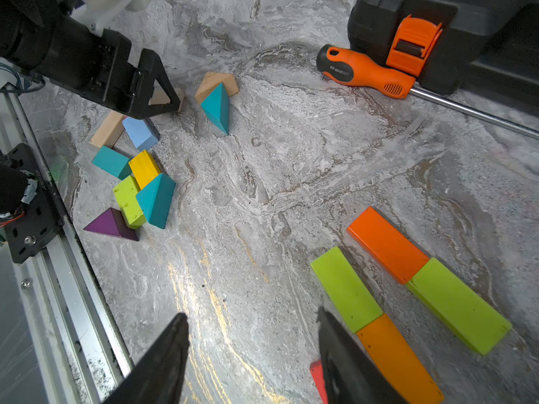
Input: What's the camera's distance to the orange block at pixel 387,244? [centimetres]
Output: 19.6 cm
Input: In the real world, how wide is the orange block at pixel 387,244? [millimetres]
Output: 31 mm
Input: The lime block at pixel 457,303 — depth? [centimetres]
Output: 17.1 cm
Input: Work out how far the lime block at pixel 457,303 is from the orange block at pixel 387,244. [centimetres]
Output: 5.9 cm
